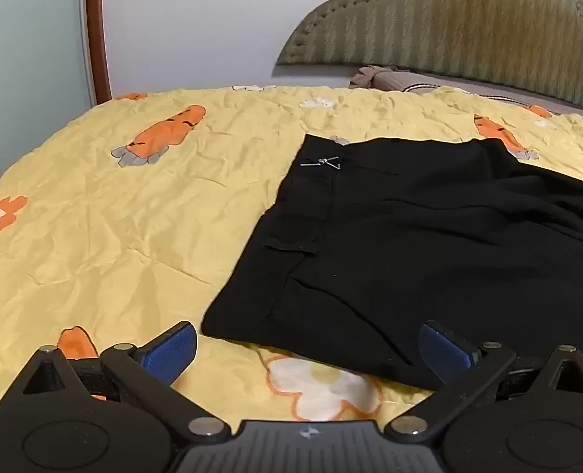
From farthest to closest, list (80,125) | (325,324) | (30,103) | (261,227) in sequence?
(30,103)
(80,125)
(261,227)
(325,324)

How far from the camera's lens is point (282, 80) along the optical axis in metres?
1.317

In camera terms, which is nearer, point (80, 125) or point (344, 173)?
point (344, 173)

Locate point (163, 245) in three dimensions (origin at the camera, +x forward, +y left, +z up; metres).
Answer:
(0.279, 0.109, -0.008)

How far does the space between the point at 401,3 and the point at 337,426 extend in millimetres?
1452

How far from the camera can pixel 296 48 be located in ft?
3.953

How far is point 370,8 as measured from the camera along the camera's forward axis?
109.7 cm

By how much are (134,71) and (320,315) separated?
1461 mm

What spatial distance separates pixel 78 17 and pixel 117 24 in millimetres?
188

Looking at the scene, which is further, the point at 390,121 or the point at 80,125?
the point at 80,125

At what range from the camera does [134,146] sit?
45.0 centimetres

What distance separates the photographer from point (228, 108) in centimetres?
55.7

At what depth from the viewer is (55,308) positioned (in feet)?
0.736

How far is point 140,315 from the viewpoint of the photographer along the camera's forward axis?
224 millimetres

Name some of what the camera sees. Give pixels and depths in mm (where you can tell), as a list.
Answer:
- yellow quilt [128, 235]: 294 mm
- pillow [386, 78]
- padded olive headboard [465, 23]: 1105 mm

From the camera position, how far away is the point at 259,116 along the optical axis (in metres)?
0.515

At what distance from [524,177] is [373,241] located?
22.2 centimetres

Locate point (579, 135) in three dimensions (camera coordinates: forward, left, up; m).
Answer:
(0.510, -0.592, 0.215)
